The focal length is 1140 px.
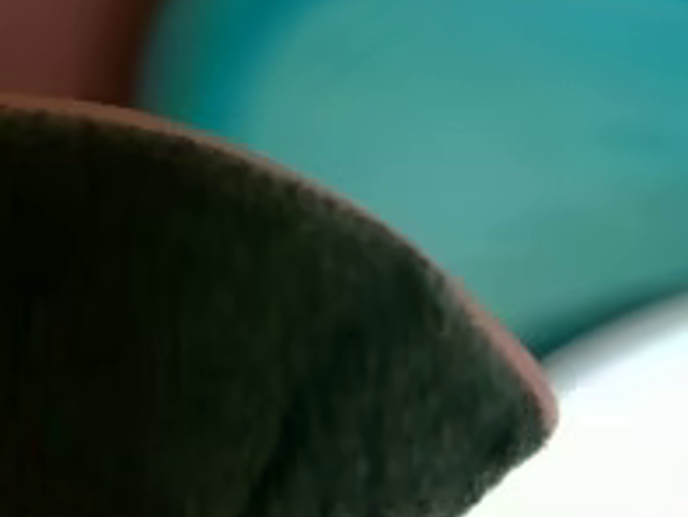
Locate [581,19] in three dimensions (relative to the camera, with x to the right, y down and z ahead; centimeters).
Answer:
(4.0, -4.2, 21.4)

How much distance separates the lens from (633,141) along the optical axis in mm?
215

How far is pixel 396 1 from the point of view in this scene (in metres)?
0.21

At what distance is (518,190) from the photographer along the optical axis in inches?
8.32

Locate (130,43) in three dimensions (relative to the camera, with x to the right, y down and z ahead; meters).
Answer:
(-0.038, -0.038, 0.199)

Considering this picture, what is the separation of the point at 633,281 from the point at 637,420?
0.081 feet

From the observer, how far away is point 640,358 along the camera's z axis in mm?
207

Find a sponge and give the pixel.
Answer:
(158, 392)

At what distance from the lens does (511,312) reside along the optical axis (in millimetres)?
210

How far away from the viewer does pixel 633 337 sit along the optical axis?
0.684ft

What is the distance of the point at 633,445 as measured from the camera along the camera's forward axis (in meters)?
0.21

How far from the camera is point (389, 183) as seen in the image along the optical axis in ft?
0.68
